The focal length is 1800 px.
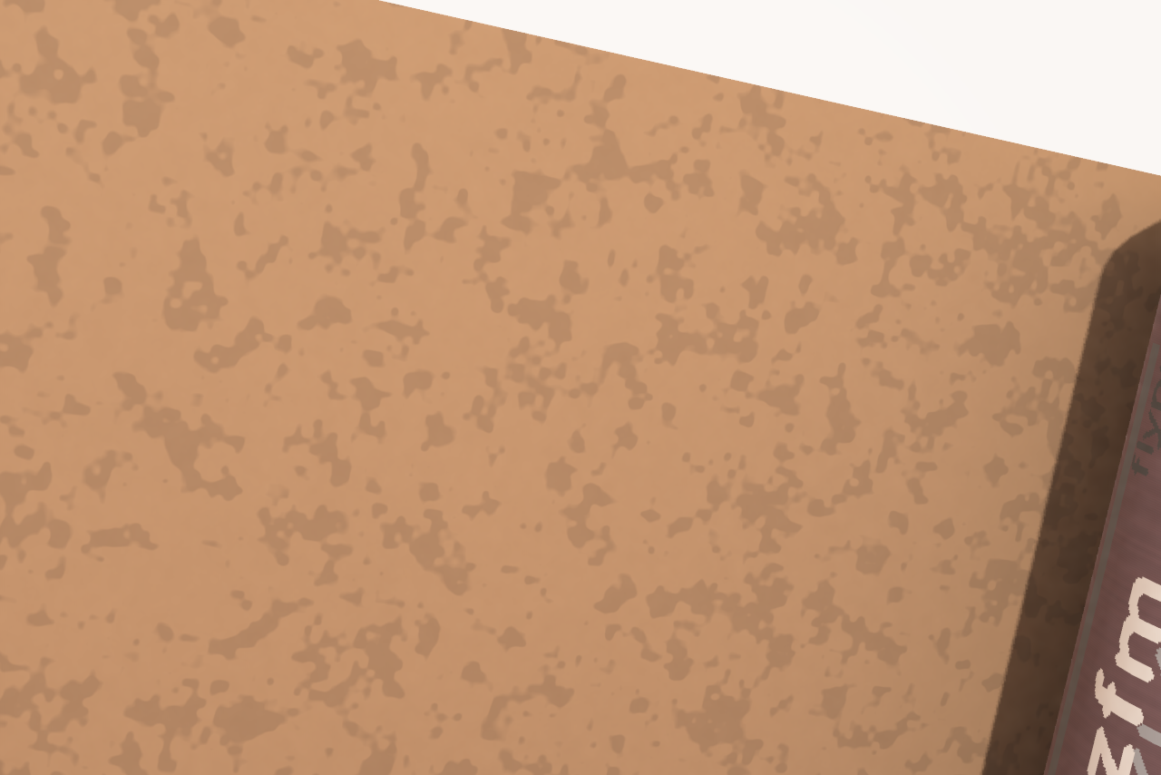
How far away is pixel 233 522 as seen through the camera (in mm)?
207

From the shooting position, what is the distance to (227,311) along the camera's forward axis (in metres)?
0.203

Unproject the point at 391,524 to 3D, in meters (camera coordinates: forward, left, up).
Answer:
(0.213, 0.022, -0.016)

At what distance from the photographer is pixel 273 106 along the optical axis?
0.200 metres

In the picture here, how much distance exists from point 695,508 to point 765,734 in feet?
0.108

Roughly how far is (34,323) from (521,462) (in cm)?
5.9

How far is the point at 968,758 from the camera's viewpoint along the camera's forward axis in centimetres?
24.4

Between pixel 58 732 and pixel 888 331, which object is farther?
pixel 888 331

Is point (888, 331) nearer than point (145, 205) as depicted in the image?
No

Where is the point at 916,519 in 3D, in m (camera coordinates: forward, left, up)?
(0.235, -0.044, -0.017)

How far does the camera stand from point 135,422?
0.202 m

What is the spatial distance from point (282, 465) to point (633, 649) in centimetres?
5.1

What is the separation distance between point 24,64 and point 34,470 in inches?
1.75

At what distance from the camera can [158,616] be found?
0.207m

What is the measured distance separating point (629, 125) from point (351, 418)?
0.157 feet

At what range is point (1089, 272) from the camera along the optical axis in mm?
236

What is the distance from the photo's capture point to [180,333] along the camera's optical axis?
0.201 metres

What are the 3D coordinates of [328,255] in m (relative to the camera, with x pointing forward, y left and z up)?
(0.205, 0.029, 0.015)

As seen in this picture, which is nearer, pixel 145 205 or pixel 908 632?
pixel 145 205

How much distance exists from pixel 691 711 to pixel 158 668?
0.068 meters

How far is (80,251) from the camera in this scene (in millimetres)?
197
